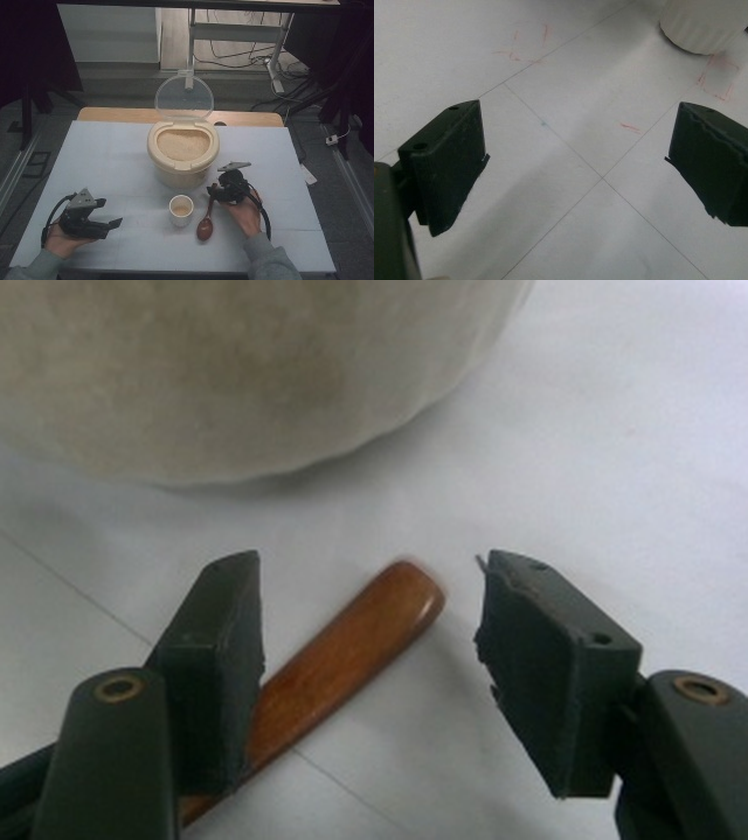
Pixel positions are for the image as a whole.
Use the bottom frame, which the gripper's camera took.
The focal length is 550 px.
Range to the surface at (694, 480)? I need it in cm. 14.1 centimetres.
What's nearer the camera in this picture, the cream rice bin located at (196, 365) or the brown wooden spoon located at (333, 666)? The cream rice bin.
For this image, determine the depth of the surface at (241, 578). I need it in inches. 3.4 inches.
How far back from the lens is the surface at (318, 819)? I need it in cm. 10.7 centimetres.
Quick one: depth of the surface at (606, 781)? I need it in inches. 3.0 inches.
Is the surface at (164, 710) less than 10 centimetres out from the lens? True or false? True.
